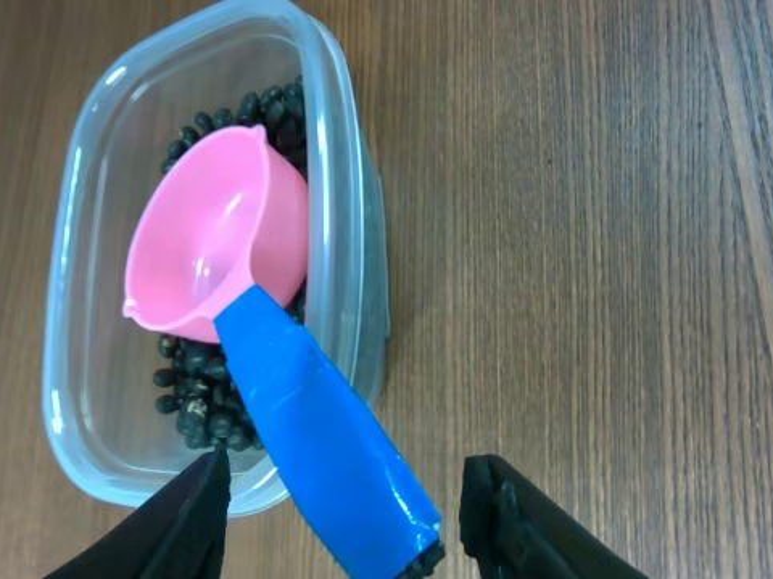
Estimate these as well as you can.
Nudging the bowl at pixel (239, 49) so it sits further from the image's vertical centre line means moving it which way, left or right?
left
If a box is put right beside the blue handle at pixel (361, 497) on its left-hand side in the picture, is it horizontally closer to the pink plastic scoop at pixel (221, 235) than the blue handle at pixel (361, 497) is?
yes
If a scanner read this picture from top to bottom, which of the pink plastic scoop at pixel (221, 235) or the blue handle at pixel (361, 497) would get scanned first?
the pink plastic scoop
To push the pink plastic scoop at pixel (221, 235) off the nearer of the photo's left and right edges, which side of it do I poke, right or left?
right
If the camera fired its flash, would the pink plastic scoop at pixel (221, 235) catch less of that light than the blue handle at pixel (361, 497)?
yes
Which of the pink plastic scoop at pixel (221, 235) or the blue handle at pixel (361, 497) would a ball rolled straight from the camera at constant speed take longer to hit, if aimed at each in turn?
the pink plastic scoop
